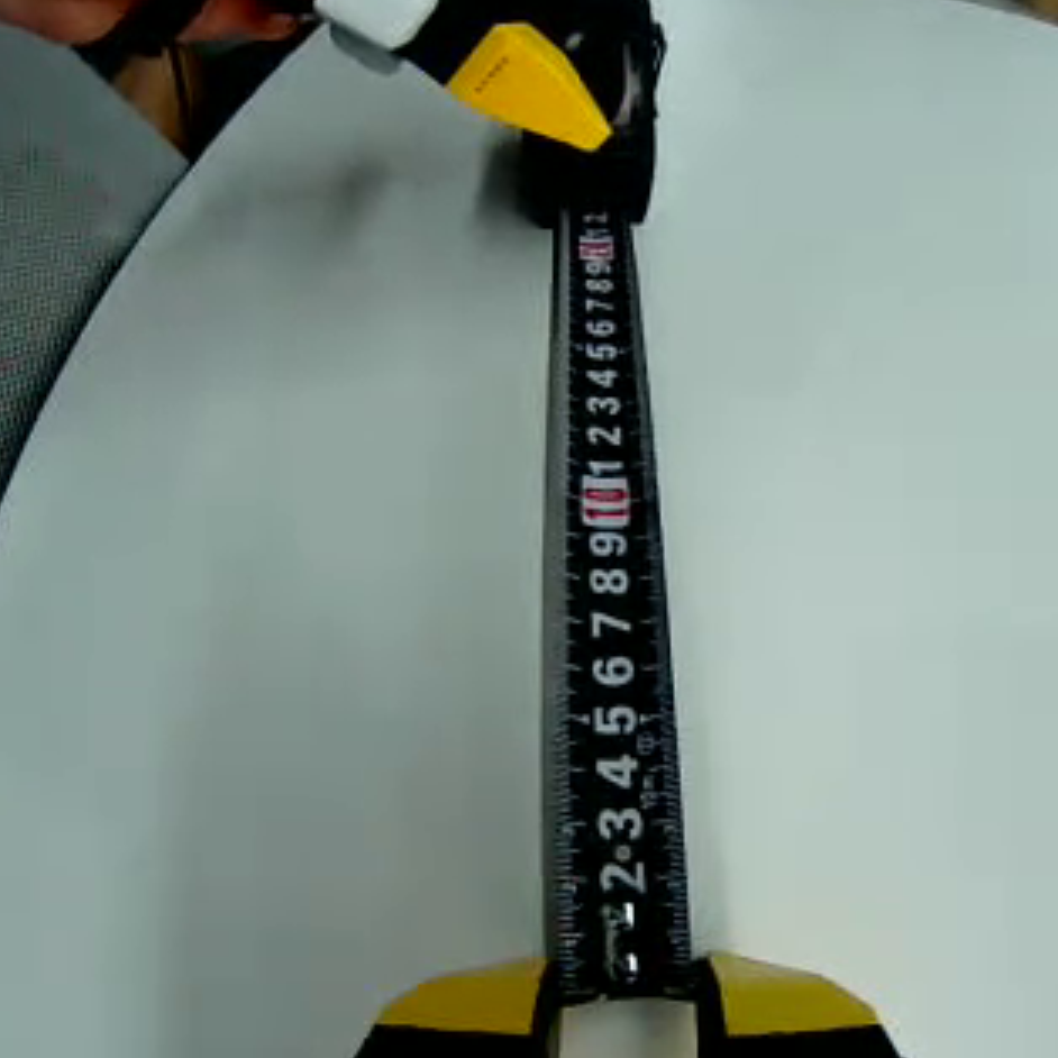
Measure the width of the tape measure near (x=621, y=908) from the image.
2.2 cm
